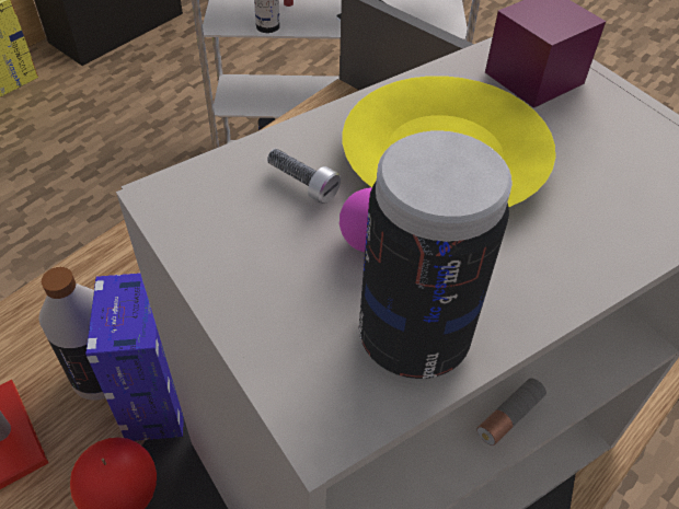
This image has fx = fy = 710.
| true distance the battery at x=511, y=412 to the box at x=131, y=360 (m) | 0.337 |
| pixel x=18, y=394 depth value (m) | 0.782 |
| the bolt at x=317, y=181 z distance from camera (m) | 0.457 |
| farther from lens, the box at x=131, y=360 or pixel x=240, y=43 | pixel x=240, y=43 |
